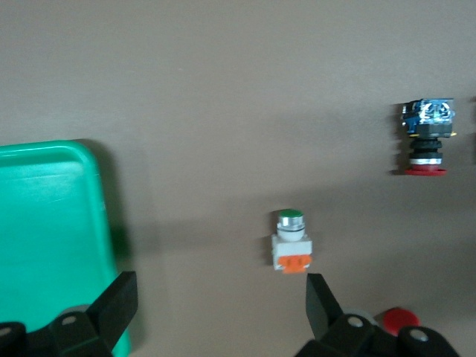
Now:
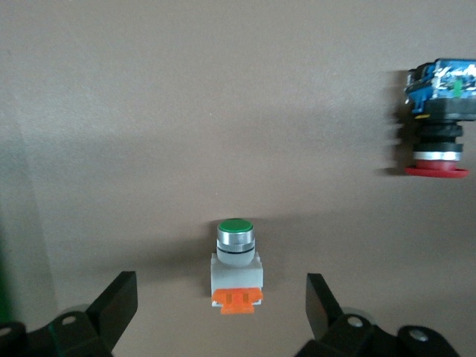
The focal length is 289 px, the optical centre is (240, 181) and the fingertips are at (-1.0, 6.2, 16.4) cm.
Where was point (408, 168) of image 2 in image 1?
[406, 170]
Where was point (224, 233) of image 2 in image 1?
[283, 218]
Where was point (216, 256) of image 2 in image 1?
[276, 235]
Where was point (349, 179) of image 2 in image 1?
[365, 175]
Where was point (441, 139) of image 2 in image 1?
[427, 150]
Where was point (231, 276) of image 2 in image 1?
[289, 247]
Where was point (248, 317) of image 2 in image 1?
[301, 275]
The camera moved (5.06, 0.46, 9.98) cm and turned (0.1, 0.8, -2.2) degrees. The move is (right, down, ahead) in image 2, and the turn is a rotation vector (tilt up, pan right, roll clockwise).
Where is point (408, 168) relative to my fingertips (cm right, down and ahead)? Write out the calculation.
Match in image 1: (406, 170)
Lens distortion: small
Corrected for the turn = (406, 170) rotated by (-0.1, -0.8, 2.2) degrees = (401, 177)
Shift in y = 177 - 168 = 9 px, too small to triangulate
Depth ≈ 21.0 cm
Right of the camera = (x - centre x) × depth / focal length = (408 - 240) × 21.0 / 289 = 12.2 cm
Down from the camera = (y - centre y) × depth / focal length = (168 - 181) × 21.0 / 289 = -0.9 cm
Offset = (right, down, depth) - fingertips = (12.2, -0.9, 21.0) - (-1.0, 6.2, 16.4) = (13.2, -7.1, 4.6) cm
If I closed now, would that point be between the fingertips? no
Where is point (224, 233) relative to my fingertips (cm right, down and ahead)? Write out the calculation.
Match in image 1: (283, 218)
Lens distortion: small
Corrected for the turn = (283, 218) rotated by (-0.1, -0.8, 2.2) degrees = (277, 220)
Shift in x = 277 - 224 = 53 px
Pixels from centre = 277 - 240 = 37 px
Depth = (focal length × move right - pixels from centre × move ahead) / shift = (289 × 5.06 - 37 × 9.98) / 53 = (1462.34 - 369.26) / 53 = 1093.08 / 53 = 20.6 cm
Right of the camera = (x - centre x) × depth / focal length = (224 - 240) × 20.6 / 289 = -1.1 cm
Down from the camera = (y - centre y) × depth / focal length = (233 - 181) × 20.6 / 289 = 3.7 cm
Offset = (right, down, depth) - fingertips = (-1.1, 3.7, 20.6) - (-1.0, 6.2, 16.4) = (-0.1, -2.5, 4.2) cm
If I closed now, would that point be between the fingertips? no
